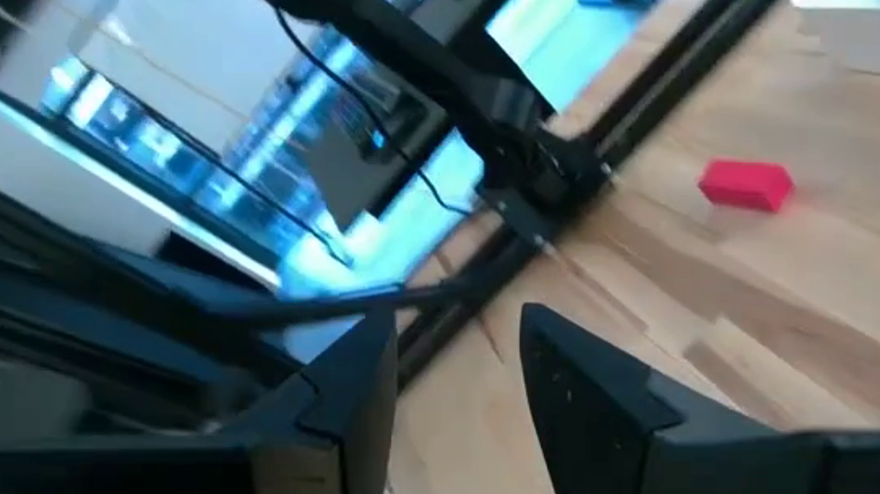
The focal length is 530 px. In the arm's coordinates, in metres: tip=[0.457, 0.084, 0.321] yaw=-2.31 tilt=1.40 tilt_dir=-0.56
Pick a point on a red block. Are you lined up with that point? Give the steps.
Red block: pixel (741, 184)
Spot straight below the gripper: below the picture
Error right in the picture ≈ 0.083 m
Error up in the picture ≈ 0.303 m
Picture right, in the arm's axes = (cos(yaw), sin(yaw)) = (cos(-2.31), sin(-2.31)) = (-0.674, -0.739)
Picture up, in the arm's axes = (-sin(yaw), cos(yaw)) = (0.739, -0.674)
Move = error right · picture right + error up · picture up = 0.083 · (-0.674, -0.739) + 0.303 · (0.739, -0.674) = (0.168, -0.266) m
Target = tip + move = (0.457, 0.084) + (0.168, -0.266) = (0.625, -0.182) m
Distance to move = √(0.168² + (-0.266)²) = 0.315 m
Lined up (within 0.02 m)? 0.315 ≥ 0.02, so no
